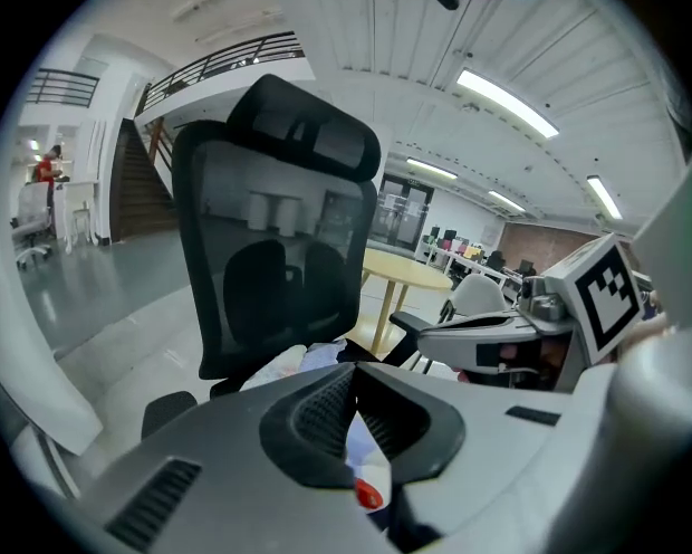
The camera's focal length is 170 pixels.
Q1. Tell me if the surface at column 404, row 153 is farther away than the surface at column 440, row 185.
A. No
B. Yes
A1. A

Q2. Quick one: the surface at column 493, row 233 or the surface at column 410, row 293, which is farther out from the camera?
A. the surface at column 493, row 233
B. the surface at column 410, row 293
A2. A

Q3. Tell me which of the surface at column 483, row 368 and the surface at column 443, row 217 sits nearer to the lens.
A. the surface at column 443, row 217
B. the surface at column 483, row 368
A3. B

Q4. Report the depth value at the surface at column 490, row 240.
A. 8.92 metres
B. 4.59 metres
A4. B

